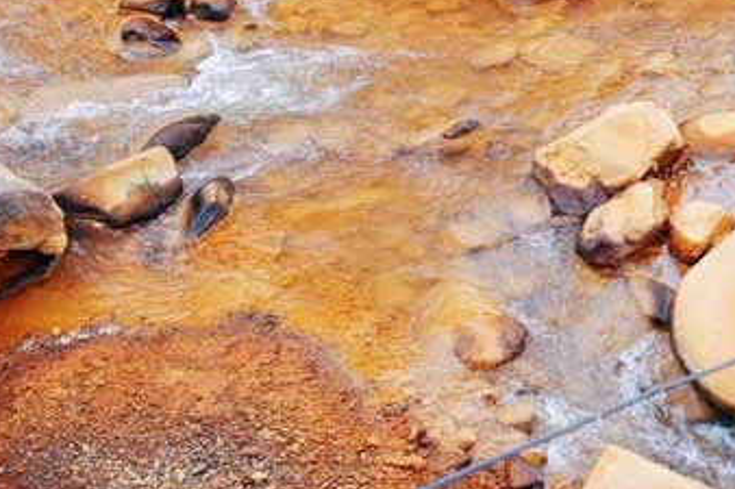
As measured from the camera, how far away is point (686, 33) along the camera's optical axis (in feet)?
18.2

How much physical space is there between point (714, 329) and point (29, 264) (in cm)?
248

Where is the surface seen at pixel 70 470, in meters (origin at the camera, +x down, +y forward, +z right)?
(0.69, 3.95, -0.90)

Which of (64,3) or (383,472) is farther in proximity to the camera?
(64,3)

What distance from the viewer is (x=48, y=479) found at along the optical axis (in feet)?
12.9

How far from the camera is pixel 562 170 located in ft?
15.2

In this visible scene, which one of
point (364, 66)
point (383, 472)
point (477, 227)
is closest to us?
point (383, 472)

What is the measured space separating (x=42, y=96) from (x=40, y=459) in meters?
2.11

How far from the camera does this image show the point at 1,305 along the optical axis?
452 cm

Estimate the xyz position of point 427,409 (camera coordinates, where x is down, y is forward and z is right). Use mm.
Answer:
(534, 3935, 203)

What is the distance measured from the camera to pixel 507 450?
11.8ft

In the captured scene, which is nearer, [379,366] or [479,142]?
[379,366]

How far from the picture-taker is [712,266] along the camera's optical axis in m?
4.01

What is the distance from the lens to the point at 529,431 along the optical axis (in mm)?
3843

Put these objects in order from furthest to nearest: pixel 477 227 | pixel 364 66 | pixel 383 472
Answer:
pixel 364 66
pixel 477 227
pixel 383 472

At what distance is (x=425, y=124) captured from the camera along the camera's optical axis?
17.0 feet

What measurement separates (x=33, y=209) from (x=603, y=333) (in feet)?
6.74

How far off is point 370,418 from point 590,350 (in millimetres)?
797

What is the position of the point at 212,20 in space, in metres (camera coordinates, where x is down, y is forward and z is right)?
(-1.12, 5.95, -0.76)

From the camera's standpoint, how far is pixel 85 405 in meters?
4.12

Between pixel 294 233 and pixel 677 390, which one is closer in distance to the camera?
pixel 677 390

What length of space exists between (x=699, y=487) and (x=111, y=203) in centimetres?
251

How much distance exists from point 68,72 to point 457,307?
2457 mm
